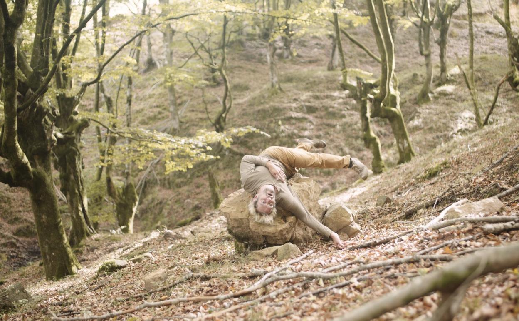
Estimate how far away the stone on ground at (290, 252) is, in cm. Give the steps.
Edge pixels: (277, 257), (301, 251)
Real size ≈ 36.2 cm
Size in pixels = √((301 − 277)² + (257 − 251)²) = 25 px
Focal length ≈ 340 px
Distance from the camera = focal length × real size ÷ size in pixels = 340 × 36.2 ÷ 25 = 492.3 cm
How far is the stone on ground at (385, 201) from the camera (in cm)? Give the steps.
Edge pixels: (376, 201), (392, 201)
Real size ≈ 34.2 cm
Size in pixels = 392 − 376 = 16 px
Distance from the camera = focal length × real size ÷ size in pixels = 340 × 34.2 ÷ 16 = 726.8 cm
